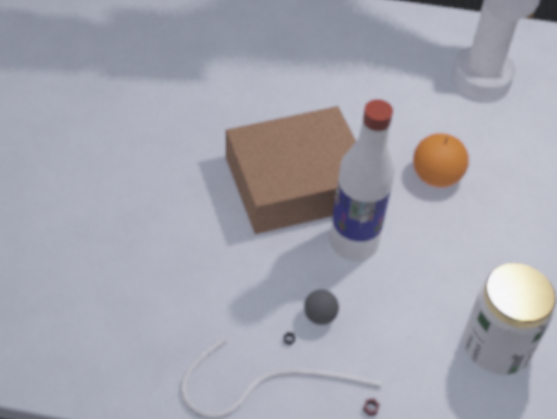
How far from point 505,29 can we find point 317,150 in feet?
0.99

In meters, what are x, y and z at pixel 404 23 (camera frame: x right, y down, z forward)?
(0.190, -0.280, 1.375)

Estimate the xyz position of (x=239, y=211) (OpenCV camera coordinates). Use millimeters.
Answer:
(-49, 2, 1145)

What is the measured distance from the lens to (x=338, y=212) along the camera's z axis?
1.06 metres

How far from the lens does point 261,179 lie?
43.46 inches

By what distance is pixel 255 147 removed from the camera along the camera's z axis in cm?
113.4

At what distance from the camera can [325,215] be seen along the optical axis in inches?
44.84

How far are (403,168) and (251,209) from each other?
22.1 centimetres

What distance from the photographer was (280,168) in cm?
111.5

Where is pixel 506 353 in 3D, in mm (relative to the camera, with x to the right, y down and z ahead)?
(238, 150, 985)

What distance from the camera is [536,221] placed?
1.16 metres

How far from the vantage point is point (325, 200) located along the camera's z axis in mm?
1114

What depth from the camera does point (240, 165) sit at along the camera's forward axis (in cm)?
111.5

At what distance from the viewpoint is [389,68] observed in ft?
4.31
